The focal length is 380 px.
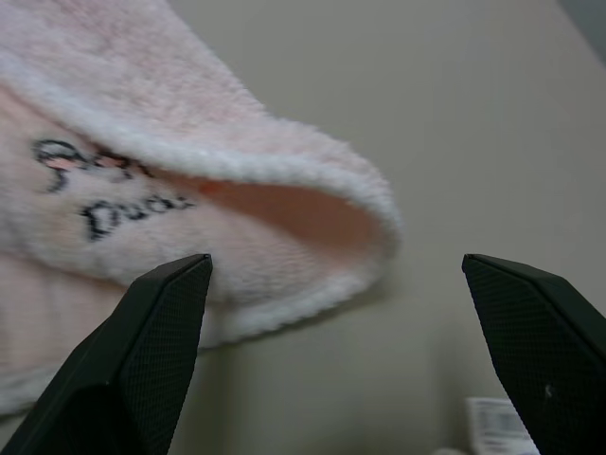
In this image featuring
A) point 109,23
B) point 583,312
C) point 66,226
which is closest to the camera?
point 583,312

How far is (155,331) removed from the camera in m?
0.07

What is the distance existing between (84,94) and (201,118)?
0.04 m

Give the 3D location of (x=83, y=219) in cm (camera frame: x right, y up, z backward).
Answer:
(-5.5, 0.2, -9.6)

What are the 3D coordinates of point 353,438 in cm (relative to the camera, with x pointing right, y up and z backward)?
(1.8, -6.8, -12.0)

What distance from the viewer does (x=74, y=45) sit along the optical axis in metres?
0.12

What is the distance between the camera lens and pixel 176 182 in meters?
0.11

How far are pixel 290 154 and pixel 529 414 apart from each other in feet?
0.26

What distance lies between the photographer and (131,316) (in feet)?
0.22

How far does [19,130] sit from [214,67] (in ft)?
0.26

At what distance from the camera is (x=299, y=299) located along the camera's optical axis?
0.411ft

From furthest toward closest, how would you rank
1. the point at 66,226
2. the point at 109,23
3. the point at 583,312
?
the point at 109,23 > the point at 66,226 > the point at 583,312

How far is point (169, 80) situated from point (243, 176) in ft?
0.23

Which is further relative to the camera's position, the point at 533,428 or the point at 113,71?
the point at 113,71

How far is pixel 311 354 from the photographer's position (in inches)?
4.94

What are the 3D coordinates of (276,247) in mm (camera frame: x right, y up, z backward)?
(-7, -6, -117)

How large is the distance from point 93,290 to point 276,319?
56 mm

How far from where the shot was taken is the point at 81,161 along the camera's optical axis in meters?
0.10

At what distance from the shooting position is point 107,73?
0.406 ft

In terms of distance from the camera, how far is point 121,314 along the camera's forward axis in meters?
0.07

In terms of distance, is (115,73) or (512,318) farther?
(115,73)

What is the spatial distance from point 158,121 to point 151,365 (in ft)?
0.28

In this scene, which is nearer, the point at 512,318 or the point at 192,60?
the point at 512,318
